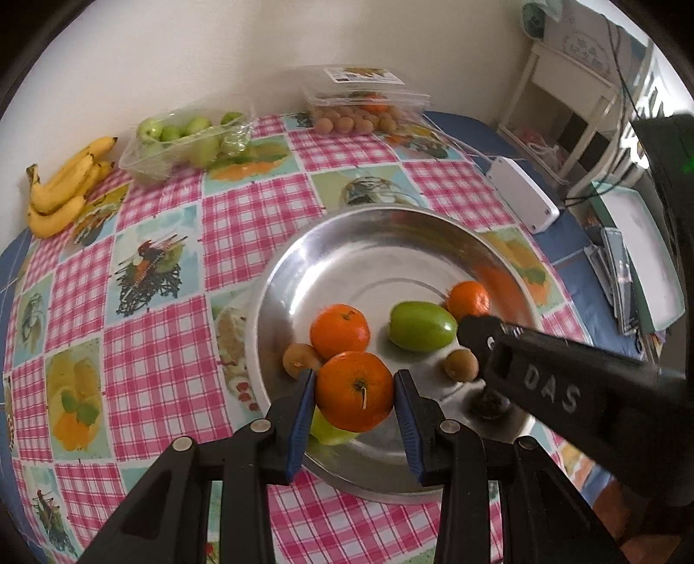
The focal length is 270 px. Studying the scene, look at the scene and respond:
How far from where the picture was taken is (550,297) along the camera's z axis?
9.73 inches

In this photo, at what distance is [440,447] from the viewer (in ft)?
0.22

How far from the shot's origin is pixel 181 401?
0.538ft

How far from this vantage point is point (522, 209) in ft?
0.96

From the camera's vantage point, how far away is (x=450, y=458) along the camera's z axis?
6.2cm

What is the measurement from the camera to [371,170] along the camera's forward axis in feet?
0.96

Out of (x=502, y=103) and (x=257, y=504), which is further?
(x=502, y=103)

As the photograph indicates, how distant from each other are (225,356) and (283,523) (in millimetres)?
133

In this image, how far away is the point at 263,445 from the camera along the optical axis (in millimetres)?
66

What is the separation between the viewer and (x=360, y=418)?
102 mm

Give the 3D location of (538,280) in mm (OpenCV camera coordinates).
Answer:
(219, -28, 255)

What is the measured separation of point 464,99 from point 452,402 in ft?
1.97

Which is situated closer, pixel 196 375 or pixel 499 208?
pixel 196 375

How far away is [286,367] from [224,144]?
0.883ft

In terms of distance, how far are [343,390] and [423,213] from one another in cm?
18.5

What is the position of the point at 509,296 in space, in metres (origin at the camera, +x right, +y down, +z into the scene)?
(0.145, -0.007, 0.214)
